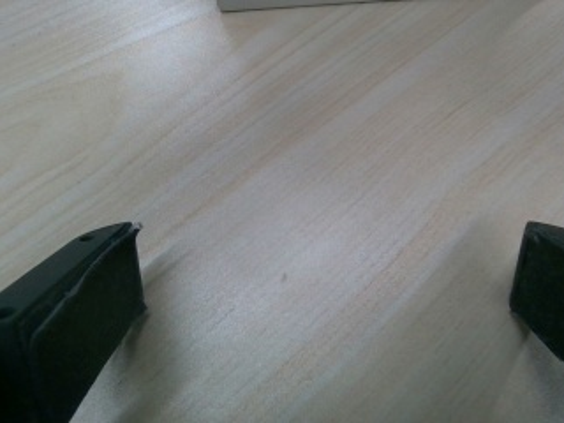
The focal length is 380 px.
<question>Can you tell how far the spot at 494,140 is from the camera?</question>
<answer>12cm</answer>
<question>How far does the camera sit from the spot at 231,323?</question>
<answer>10cm</answer>
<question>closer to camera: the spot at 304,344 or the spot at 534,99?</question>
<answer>the spot at 304,344</answer>
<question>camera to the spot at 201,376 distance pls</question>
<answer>9cm</answer>
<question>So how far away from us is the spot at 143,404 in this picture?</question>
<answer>9cm</answer>
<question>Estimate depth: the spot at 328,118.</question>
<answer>13cm</answer>
